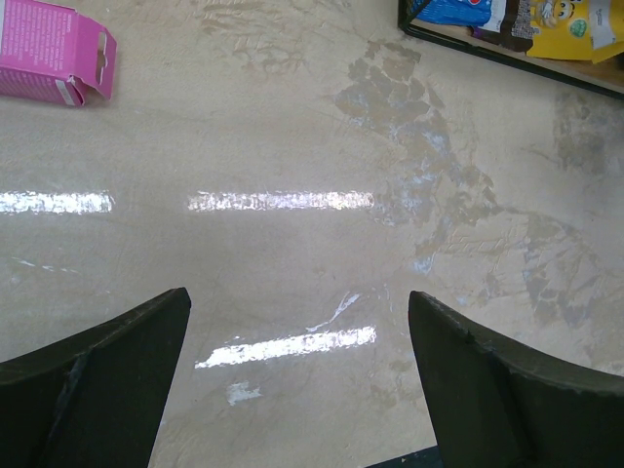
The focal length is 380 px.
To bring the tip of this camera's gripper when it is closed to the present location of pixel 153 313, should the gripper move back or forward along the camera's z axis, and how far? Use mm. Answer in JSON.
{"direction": "back", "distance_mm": 33}

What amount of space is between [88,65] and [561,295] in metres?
0.405

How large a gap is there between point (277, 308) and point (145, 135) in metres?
0.137

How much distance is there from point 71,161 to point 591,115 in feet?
1.484

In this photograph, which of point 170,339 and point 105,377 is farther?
point 170,339

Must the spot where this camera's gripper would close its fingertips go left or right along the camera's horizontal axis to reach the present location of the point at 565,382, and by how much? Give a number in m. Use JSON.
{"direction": "right", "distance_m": 0.050}

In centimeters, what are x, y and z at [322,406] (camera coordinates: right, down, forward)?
(0.3, 11.7, 26.2)

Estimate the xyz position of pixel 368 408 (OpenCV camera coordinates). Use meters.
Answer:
(0.036, 0.124, 0.274)

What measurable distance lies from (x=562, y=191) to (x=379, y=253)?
20.6cm

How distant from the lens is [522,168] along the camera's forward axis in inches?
13.37

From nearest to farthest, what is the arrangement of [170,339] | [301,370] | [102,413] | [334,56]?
1. [102,413]
2. [170,339]
3. [301,370]
4. [334,56]

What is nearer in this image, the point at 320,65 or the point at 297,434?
the point at 297,434

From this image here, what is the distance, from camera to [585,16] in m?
0.333

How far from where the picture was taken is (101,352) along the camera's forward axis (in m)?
0.087

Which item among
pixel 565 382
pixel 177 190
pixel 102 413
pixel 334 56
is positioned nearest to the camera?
pixel 565 382

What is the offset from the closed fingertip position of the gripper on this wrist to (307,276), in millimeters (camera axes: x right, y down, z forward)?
(1, 3, 115)

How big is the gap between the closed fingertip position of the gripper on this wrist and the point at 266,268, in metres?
0.109

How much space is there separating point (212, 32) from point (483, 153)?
9.20 inches

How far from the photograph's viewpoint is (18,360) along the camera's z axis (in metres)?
0.081

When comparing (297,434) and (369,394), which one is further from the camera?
(369,394)

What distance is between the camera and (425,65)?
308 millimetres

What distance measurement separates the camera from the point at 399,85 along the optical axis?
29.8cm

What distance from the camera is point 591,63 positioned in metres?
0.355

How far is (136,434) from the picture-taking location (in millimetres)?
105

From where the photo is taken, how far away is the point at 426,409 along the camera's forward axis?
29.1 centimetres

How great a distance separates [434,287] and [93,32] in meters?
0.277

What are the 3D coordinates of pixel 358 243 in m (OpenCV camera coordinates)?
(0.029, 0.004, 0.278)
